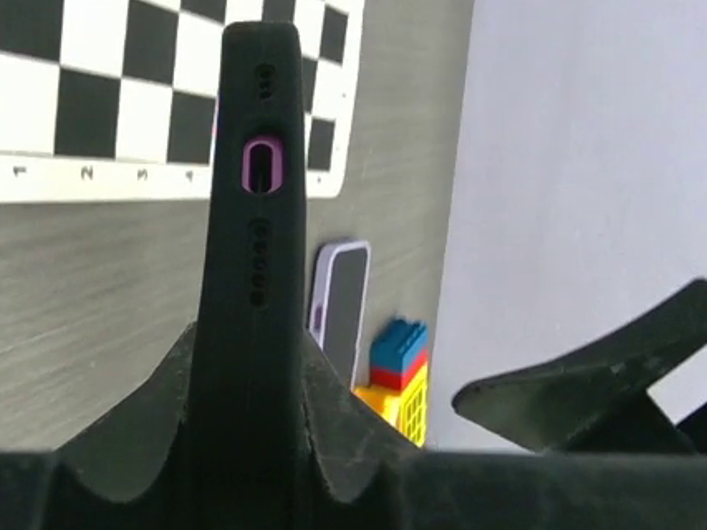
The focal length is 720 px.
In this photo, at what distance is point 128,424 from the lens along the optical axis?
0.09 metres

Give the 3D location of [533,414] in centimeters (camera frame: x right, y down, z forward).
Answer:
(7.2, 6.0, 30.2)

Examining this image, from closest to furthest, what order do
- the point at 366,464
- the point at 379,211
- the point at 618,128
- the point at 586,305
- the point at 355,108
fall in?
1. the point at 366,464
2. the point at 355,108
3. the point at 379,211
4. the point at 618,128
5. the point at 586,305

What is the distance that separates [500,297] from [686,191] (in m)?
0.21

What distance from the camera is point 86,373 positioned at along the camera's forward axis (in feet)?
1.07

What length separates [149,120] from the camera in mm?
334

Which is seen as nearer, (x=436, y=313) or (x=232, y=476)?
(x=232, y=476)

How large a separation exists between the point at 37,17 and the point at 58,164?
0.196 ft

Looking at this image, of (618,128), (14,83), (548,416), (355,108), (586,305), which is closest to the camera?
(14,83)

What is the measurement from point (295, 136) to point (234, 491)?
0.05 metres

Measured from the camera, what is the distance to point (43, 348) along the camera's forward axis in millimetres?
300

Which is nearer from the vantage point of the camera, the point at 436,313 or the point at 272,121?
the point at 272,121

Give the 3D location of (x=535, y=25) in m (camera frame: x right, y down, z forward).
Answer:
(0.185, -0.247, 0.762)

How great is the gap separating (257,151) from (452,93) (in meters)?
0.67

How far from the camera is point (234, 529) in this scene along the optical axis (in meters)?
0.09

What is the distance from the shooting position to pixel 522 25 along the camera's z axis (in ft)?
2.51

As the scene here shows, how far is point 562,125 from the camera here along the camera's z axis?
0.77 meters

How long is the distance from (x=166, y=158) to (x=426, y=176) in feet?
1.33

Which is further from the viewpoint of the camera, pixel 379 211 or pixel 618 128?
pixel 618 128

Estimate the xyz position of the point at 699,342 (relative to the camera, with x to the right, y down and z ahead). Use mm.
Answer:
(137, 31, 306)

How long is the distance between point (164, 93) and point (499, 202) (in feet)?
1.76

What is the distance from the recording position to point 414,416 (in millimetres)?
713

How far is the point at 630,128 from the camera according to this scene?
2.456 feet
